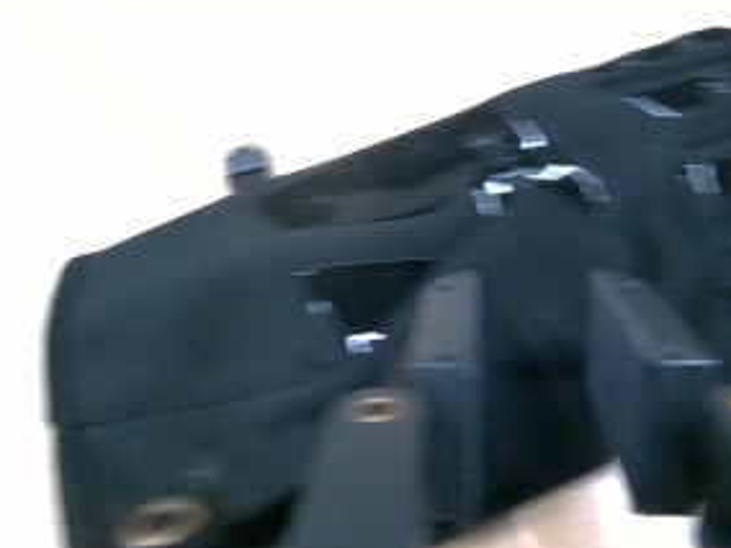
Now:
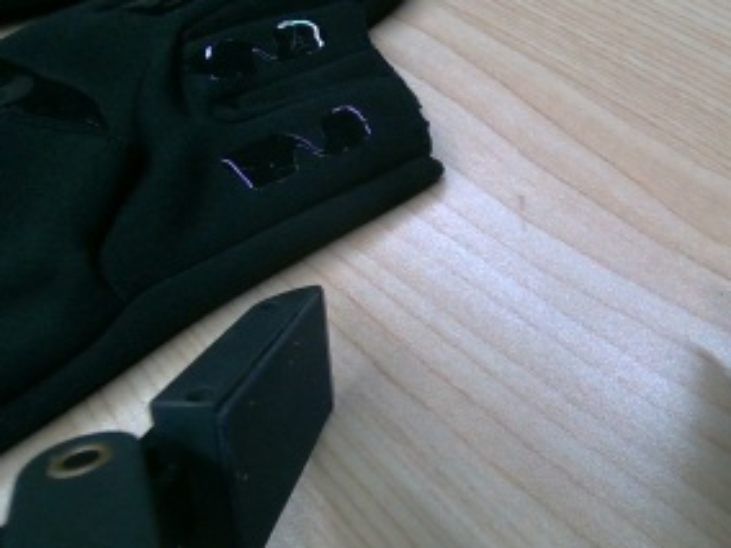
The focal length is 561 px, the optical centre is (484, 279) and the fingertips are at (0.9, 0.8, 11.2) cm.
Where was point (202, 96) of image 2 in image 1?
[696, 212]
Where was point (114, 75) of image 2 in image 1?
[618, 166]
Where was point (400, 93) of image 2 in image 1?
out of view
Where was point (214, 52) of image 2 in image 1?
[705, 168]
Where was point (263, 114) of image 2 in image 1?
out of view
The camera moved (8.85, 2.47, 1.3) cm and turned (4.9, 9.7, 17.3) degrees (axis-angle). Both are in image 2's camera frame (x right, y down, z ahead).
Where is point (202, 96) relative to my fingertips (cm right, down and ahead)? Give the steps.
Match in image 1: (696, 212)
Lens distortion: small
Without the rotation = (696, 212) rotated by (-4.9, -9.7, -17.3) degrees = (572, 219)
Disparity in x = 572 − 202 = 370 px
Pixels from centre = 572 − 484 = 88 px
Depth = (focal length × move right − pixels from centre × move ahead) / disparity = (561 × 8.85 − 88 × 1.3) / 370 = (4964.85 − 114.4) / 370 = 4850.45 / 370 = 13.1 cm
Right of the camera = (x − centre x) × depth / focal length = (202 − 484) × 13.1 / 561 = -6.6 cm
Down from the camera = (y − centre y) × depth / focal length = (96 − 279) × 13.1 / 561 = -4.3 cm
From the fingertips = (right, down, depth) − fingertips = (-6.6, -4.3, 13.1) − (0.9, 0.8, 11.2) = (-7.5, -5.1, 1.9) cm
Between the fingers? no
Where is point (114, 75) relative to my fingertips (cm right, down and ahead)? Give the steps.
Match in image 1: (618, 166)
Lens distortion: small
Without the rotation = (618, 166) rotated by (-4.9, -9.7, -17.3) degrees = (490, 197)
Disparity in x = 490 − 114 = 376 px
Pixels from centre = 490 − 484 = 6 px
Depth = (focal length × move right − pixels from centre × move ahead) / disparity = (561 × 8.85 − 6 × 1.3) / 376 = (4964.85 − 7.8) / 376 = 4957.05 / 376 = 13.2 cm
Right of the camera = (x − centre x) × depth / focal length = (114 − 484) × 13.2 / 561 = -8.7 cm
Down from the camera = (y − centre y) × depth / focal length = (75 − 279) × 13.2 / 561 = -4.8 cm
From the fingertips = (right, down, depth) − fingertips = (-8.7, -4.8, 13.2) − (0.9, 0.8, 11.2) = (-9.6, -5.6, 2.0) cm
Between the fingers? no
